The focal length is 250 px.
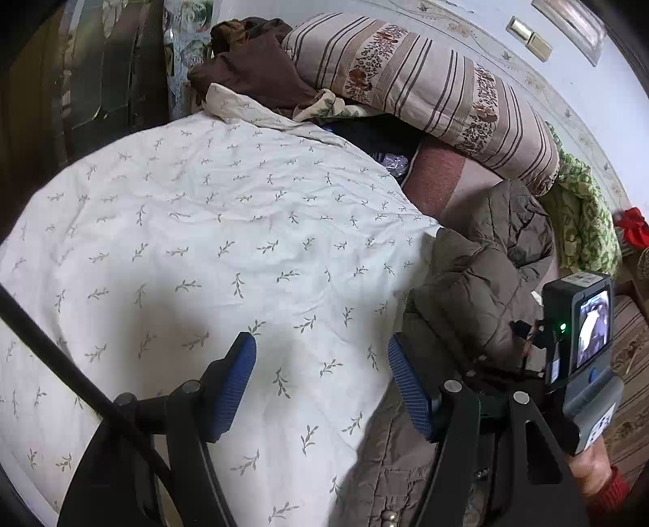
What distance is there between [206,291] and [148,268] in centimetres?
7.0

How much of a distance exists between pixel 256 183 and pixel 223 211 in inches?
3.60

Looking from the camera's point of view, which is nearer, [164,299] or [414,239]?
[164,299]

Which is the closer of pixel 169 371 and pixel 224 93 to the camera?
pixel 169 371

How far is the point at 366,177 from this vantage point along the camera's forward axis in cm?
49.0

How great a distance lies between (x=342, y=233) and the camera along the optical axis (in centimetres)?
36.1

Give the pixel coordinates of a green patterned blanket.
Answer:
(583, 227)

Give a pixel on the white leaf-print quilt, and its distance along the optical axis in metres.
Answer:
(202,223), 0.273 metres

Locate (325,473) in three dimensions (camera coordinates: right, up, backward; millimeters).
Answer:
(2, -162, -152)

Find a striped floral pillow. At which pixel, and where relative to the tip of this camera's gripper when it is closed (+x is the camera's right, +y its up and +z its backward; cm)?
(426,90), offset (22.3, 42.8, -27.1)

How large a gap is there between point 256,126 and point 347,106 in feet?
0.726

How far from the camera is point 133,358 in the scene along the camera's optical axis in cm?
15.2

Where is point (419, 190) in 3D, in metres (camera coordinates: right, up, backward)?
(0.231, 0.195, -0.549)

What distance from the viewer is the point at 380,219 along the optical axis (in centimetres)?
41.6

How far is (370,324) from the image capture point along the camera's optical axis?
0.274m

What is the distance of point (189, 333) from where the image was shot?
0.188m

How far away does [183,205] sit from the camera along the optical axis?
0.909ft

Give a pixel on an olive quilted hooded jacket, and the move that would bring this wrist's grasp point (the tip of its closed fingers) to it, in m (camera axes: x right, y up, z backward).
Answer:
[466,283], offset (0.161, 0.021, -0.118)

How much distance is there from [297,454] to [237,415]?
0.056 m

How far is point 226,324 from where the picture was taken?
0.684 feet

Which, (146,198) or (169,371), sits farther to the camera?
(146,198)
